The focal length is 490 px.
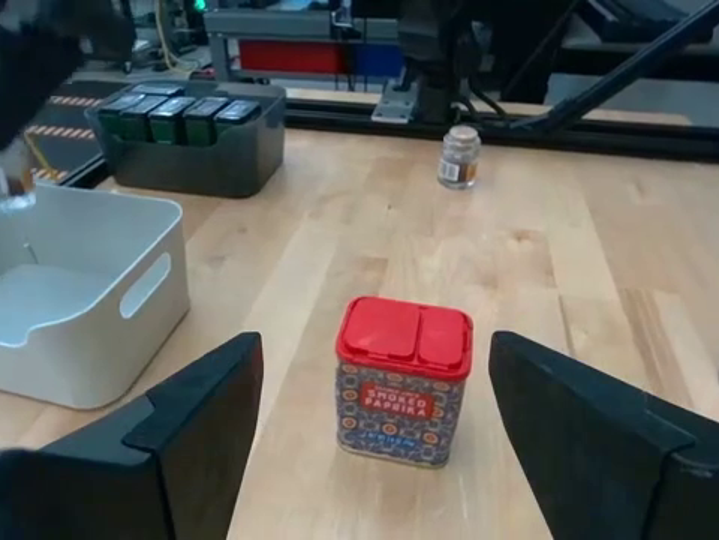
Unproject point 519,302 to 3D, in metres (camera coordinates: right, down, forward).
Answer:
(0.125, 0.026, 0.391)

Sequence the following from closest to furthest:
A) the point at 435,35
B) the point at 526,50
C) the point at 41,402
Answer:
the point at 41,402 < the point at 435,35 < the point at 526,50

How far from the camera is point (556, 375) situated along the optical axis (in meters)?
0.083

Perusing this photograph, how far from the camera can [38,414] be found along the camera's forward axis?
0.288m

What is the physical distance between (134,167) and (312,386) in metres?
0.352

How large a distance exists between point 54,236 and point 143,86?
258 millimetres

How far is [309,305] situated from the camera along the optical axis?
381 millimetres

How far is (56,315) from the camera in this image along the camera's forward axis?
0.358 metres

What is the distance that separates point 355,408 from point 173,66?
458.6 centimetres

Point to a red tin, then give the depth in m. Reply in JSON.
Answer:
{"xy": [403, 380], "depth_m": 0.235}

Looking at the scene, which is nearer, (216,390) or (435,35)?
(216,390)

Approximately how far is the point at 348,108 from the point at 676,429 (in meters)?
0.689

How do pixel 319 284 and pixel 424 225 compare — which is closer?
pixel 319 284

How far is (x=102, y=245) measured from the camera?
37.7cm

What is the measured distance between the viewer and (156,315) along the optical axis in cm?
31.9

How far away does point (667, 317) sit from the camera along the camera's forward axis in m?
0.381

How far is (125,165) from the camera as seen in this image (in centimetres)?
52.0

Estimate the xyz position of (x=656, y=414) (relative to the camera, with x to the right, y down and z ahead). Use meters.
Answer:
(0.041, 0.020, 0.069)
